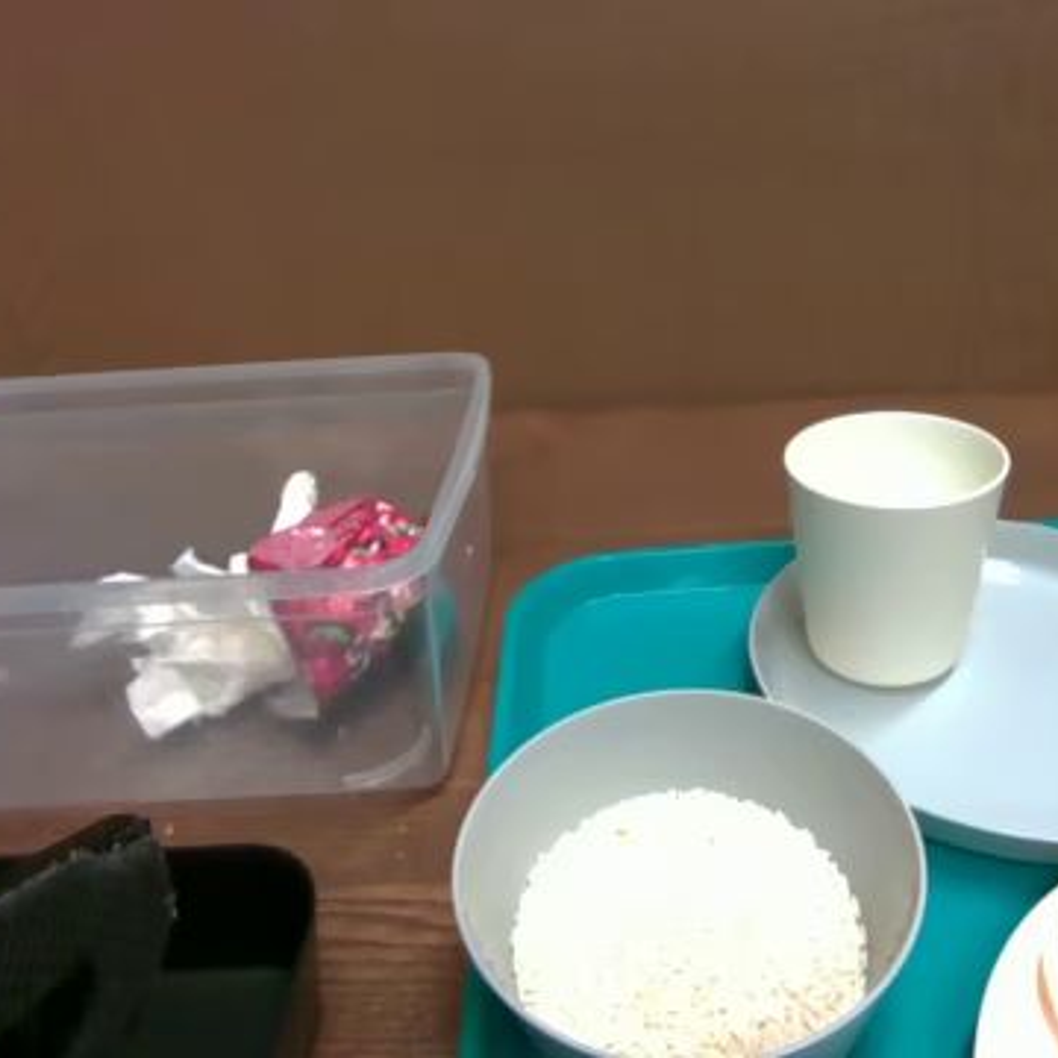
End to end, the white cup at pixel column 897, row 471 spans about 4.0 in.
